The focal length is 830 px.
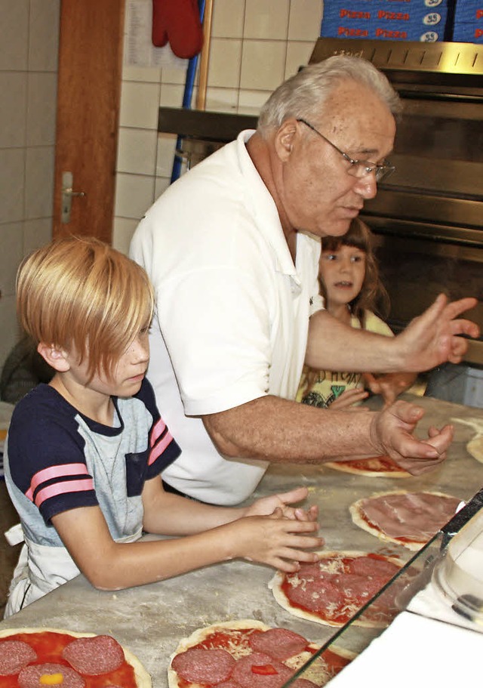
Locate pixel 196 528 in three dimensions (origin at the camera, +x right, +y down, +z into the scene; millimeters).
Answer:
(-80, 327, 1477)

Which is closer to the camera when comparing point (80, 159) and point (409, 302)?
point (409, 302)

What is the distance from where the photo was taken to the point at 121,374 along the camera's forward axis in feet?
4.30

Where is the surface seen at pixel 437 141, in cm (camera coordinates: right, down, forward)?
(61, -63, 257)

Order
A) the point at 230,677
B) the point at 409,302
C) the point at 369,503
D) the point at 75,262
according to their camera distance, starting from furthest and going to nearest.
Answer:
the point at 409,302, the point at 369,503, the point at 75,262, the point at 230,677

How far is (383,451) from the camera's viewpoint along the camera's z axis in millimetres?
1307

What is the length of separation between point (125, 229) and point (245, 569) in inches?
113

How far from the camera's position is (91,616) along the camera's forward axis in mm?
1180

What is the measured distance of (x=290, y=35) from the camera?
3459 mm

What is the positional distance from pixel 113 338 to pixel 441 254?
5.28 ft

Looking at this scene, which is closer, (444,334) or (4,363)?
(444,334)

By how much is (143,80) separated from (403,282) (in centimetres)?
180

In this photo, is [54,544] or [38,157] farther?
[38,157]

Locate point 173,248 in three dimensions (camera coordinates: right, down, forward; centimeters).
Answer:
(-12, -16, 144)

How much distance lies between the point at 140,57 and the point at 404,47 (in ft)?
5.07

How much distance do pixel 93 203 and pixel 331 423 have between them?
2.93 m

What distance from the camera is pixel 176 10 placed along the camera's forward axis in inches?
140

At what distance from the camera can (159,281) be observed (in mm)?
1429

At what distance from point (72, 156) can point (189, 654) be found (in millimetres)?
3228

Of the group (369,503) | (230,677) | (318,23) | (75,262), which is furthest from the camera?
(318,23)

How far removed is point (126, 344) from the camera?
131cm

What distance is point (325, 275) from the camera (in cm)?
247

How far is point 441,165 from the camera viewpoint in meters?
2.55
